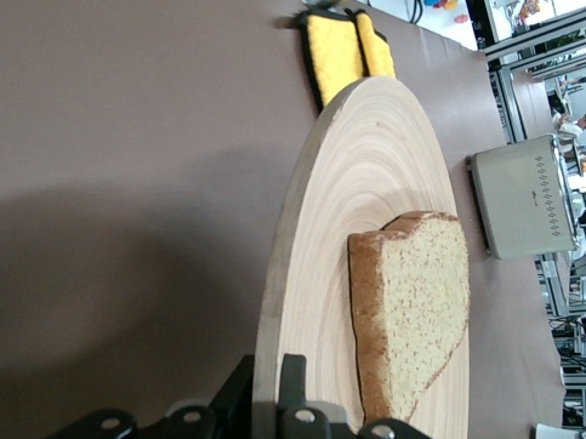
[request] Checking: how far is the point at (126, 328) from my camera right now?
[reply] About 0.267m.
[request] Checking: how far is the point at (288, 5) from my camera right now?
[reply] About 0.501m.
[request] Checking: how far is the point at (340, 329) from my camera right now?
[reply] About 0.214m.
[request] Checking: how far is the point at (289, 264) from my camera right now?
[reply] About 0.149m.
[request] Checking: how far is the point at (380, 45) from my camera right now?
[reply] About 0.618m.
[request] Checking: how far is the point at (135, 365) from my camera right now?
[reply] About 0.267m.
